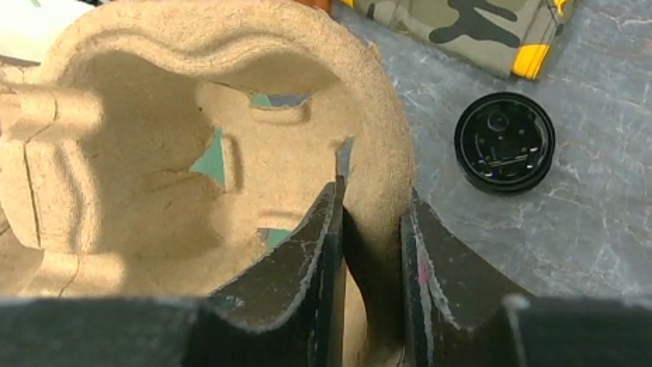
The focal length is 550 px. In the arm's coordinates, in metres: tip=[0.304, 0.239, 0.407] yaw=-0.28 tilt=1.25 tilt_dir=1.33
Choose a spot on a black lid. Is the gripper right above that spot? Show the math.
Black lid: pixel (503, 131)
Spot straight below the gripper: (374, 194)
Gap right in the picture ≈ 0.080 m
Gap up in the picture ≈ 0.145 m
Picture right, in the arm's axes = (cos(yaw), sin(yaw)) = (cos(-0.28), sin(-0.28)) = (0.961, -0.276)
Picture up, in the arm's axes = (-sin(yaw), cos(yaw)) = (0.276, 0.961)
Move = gap right × picture right + gap up × picture up = 0.080 × (0.961, -0.276) + 0.145 × (0.276, 0.961) = (0.117, 0.117) m
Goal = tip + move = (0.304, 0.239) + (0.117, 0.117) = (0.421, 0.356) m
Distance to move = √(0.117² + 0.117²) = 0.165 m
Lined up (within 0.02 m)? 0.165 ≥ 0.02, so no
